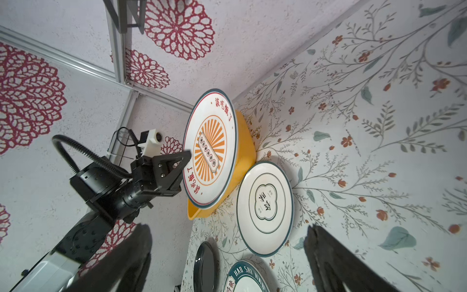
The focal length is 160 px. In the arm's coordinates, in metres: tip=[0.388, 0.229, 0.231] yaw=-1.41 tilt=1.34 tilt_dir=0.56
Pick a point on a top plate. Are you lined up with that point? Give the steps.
Top plate: at (211, 132)
Spot straight below the gripper: (392, 252)
Gap right in the image ≈ -0.108 m
Gap up in the image ≈ 0.164 m
Image right, in the arm's axes = (cos(yaw), sin(yaw)) = (cos(-1.41), sin(-1.41)) = (0.160, -0.987)
Image up, in the arm's axes = (-sin(yaw), cos(yaw)) = (0.987, 0.160)
Move = gap right · image right + gap up · image up = -0.108 · (0.160, -0.987) + 0.164 · (0.987, 0.160) = (0.145, 0.133) m
Target = tip + move = (0.388, 0.229) + (0.145, 0.133) = (0.533, 0.362) m
Distance to move = √(0.145² + 0.133²) = 0.197 m
Lined up (within 0.02 m)? 0.197 ≥ 0.02, so no
